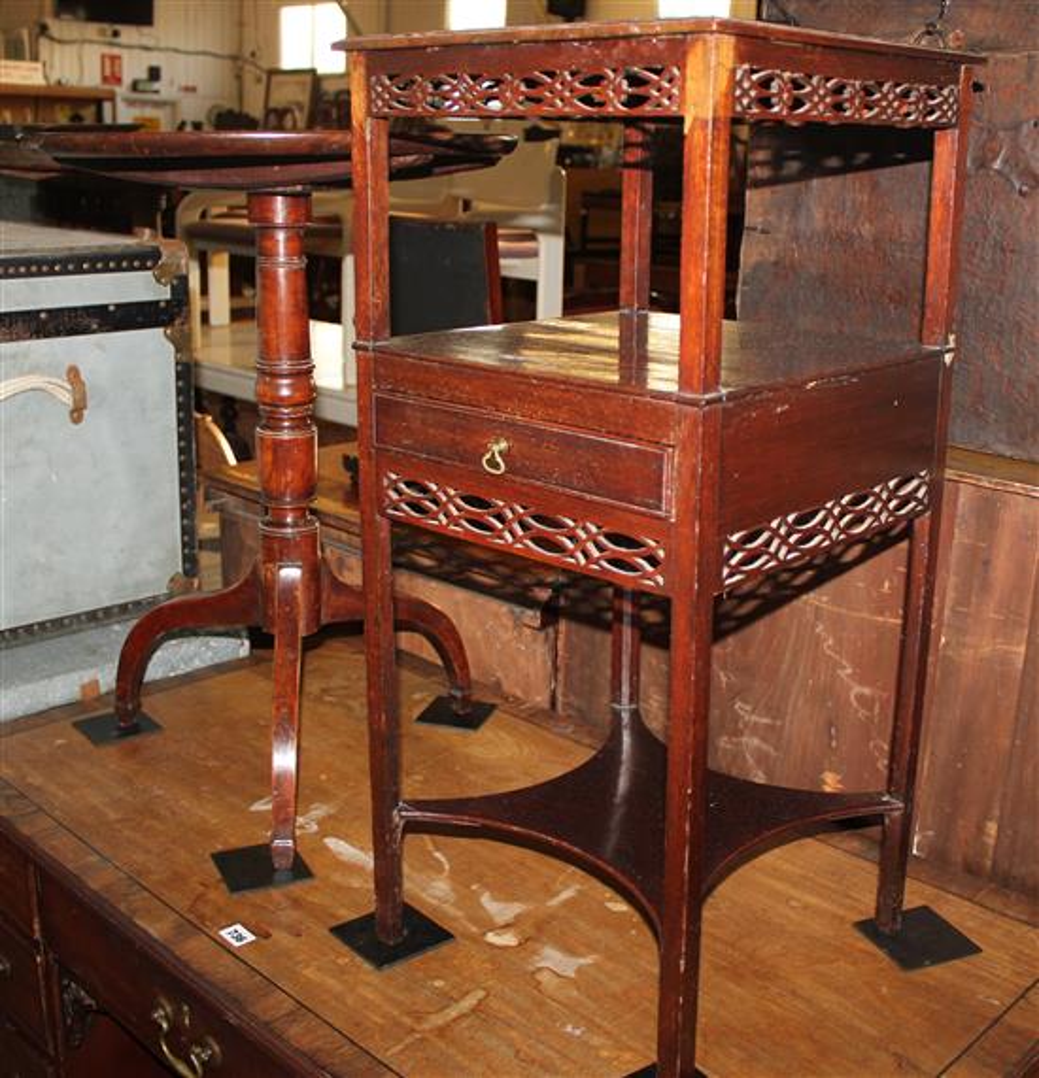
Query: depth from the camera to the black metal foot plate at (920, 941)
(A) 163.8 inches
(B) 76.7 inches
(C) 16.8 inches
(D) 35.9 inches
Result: B
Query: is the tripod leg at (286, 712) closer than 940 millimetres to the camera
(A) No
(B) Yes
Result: A
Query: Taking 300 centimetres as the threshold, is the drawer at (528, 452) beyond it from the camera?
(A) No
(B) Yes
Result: A
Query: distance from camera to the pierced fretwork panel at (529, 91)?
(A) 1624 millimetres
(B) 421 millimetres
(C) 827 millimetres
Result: A
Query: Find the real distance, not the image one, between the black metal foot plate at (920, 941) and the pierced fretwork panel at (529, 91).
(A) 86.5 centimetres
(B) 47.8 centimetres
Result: A
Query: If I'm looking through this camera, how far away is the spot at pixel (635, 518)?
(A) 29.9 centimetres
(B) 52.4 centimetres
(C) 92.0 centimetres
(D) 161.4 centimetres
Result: D
